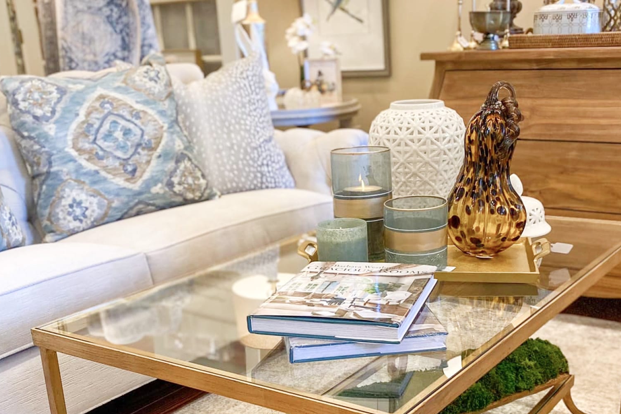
1. What is the distance between the camera and the book with blue spine @ (x=346, y=302) (meters)?
2.01
2. What's the camera's distance to the woven rattan tray @ (x=590, y=39) (meters)?
3.10
3. Between the spot at pixel (x=14, y=44) and the white dotted pillow @ (x=233, y=129), what's closest to the camera?
white dotted pillow @ (x=233, y=129)
4. Which of the spot at pixel (x=592, y=96) and the spot at pixel (x=389, y=45) is at the greater distance from the camera?
spot at pixel (x=389, y=45)
5. For this image, determine the depth of the blue medallion pillow @ (x=102, y=146). Report lengths in meters.
2.96
6. How far is the spot at pixel (x=337, y=408) from where the picture was taken (meters)?
1.85
